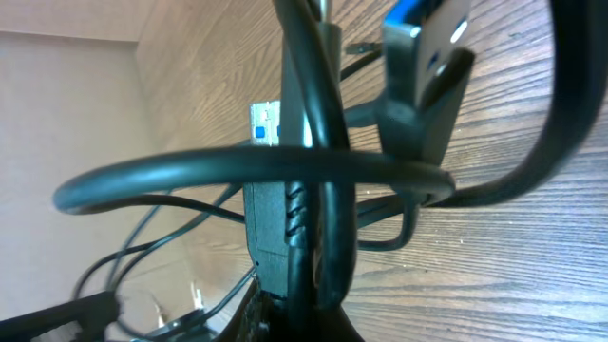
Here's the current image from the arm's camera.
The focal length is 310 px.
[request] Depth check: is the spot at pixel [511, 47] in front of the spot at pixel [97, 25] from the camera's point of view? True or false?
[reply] true
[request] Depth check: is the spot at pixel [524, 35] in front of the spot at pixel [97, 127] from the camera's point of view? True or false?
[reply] true
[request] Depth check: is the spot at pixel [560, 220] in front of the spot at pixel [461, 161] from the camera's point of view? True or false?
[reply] true
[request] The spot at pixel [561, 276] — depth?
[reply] ~20.7 cm
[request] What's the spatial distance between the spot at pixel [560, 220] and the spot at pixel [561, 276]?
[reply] ~4.0 cm
